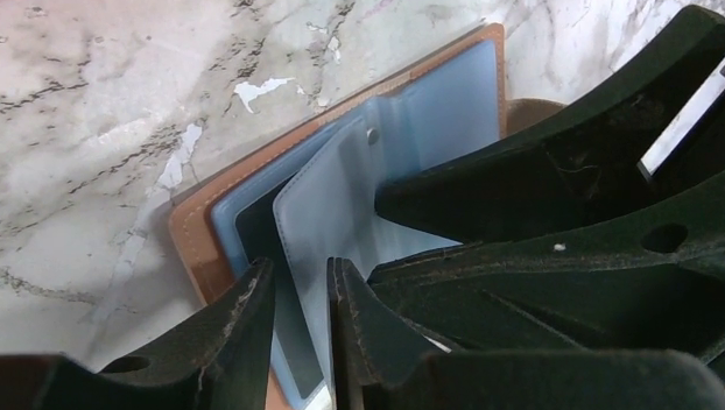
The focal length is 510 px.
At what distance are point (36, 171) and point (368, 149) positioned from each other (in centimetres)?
10.5

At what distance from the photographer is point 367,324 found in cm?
9.3

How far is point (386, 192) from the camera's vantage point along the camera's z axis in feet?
0.625

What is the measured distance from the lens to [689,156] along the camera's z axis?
0.532 ft

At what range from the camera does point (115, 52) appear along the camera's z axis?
0.115 meters

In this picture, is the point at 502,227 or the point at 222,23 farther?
the point at 502,227

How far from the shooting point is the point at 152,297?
0.463 ft

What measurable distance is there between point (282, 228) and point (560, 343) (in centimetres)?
8.5

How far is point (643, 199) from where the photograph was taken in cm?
17.8

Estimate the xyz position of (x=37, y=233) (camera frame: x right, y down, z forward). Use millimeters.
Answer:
(-77, 7, 114)

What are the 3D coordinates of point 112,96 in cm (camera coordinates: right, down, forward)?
(-6.0, -2.6, 11.7)

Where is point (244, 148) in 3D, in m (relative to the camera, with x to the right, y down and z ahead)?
(-0.035, -0.017, 0.148)

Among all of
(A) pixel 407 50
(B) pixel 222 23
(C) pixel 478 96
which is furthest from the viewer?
(C) pixel 478 96

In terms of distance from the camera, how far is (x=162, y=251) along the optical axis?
13.9 centimetres

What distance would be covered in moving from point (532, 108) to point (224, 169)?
15.9 centimetres

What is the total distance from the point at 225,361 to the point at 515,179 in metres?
0.134

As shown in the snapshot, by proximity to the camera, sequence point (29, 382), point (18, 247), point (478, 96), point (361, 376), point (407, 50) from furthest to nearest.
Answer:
point (478, 96), point (407, 50), point (18, 247), point (361, 376), point (29, 382)

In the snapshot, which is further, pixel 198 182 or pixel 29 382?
pixel 198 182

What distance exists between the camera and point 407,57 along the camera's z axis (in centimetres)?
18.7

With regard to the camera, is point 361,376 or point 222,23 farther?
point 222,23

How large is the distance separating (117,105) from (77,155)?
0.050ft

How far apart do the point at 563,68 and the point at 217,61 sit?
208mm

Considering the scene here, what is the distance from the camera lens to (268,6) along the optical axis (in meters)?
0.140
